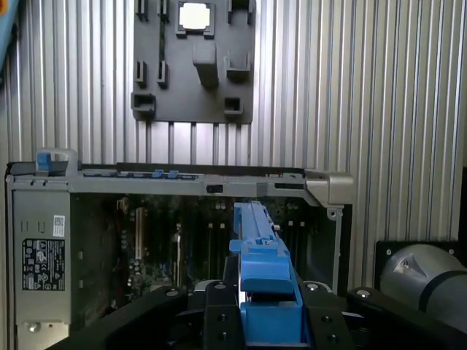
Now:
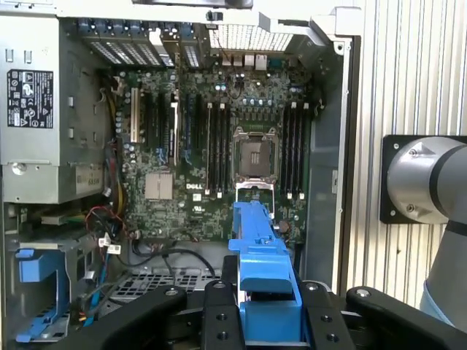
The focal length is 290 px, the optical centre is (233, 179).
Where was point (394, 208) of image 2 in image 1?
hidden
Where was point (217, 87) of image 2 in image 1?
[217, 207]
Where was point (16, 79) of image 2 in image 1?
[30, 247]
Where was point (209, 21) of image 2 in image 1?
[210, 193]
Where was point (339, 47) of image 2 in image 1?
[332, 213]
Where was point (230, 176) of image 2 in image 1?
hidden
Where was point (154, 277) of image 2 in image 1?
out of view
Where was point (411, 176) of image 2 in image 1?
[402, 290]
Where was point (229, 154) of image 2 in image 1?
hidden
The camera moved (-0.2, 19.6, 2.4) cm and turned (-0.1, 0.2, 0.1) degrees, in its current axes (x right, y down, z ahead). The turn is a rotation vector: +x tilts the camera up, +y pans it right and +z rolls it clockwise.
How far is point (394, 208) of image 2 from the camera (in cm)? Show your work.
Match in image 1: hidden, so can't triangulate
Depth ~ 52.3 cm
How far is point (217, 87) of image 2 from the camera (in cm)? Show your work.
Match in image 1: (217, 207)
Lens distortion: small
Corrected for the turn = (217, 207) rotated by (0.1, -0.2, -0.1) degrees = (216, 207)
Disparity in y = 207 - 87 = 120 px
Pixels from centre = 207 - 179 = 28 px
Depth = (focal length * move down - pixels from centre * move ahead) / disparity = (290 * 19.6 - 28 * 2.4) / 120 = (5684 - 67.2) / 120 = 5616.8 / 120 = 46.8 cm
